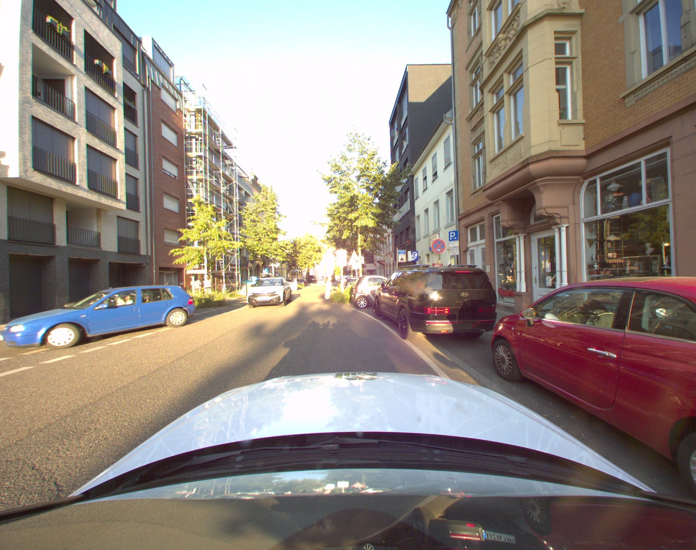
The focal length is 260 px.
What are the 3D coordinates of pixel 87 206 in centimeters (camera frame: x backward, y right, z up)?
(-1429, -1454, 364)

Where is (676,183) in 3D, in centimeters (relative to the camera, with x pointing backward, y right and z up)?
(-499, 620, 169)

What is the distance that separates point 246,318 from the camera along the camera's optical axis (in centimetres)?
978

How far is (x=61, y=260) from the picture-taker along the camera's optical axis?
12.7 metres

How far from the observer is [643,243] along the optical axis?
6181 mm

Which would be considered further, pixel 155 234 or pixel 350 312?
pixel 155 234

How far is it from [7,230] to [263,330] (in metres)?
12.5

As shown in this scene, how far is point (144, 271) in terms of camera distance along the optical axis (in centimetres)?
1820

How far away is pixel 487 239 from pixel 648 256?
17.3ft

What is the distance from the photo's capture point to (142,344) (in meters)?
6.41

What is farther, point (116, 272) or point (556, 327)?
point (116, 272)

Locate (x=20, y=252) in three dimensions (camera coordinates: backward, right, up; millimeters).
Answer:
(-11043, -14092, 865)

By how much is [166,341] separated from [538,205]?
1062 centimetres

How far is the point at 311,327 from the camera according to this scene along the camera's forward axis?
7.61 meters

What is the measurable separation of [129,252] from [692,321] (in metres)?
22.6

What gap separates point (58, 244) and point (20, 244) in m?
1.54

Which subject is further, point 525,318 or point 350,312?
point 350,312

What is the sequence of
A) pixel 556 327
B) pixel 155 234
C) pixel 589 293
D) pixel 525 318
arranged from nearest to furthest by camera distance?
pixel 589 293
pixel 556 327
pixel 525 318
pixel 155 234

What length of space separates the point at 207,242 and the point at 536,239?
1723 cm

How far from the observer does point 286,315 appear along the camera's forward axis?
10220 mm

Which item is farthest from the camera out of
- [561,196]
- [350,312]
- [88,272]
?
[88,272]

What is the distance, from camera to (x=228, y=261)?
30168mm

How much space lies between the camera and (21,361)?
5494 mm
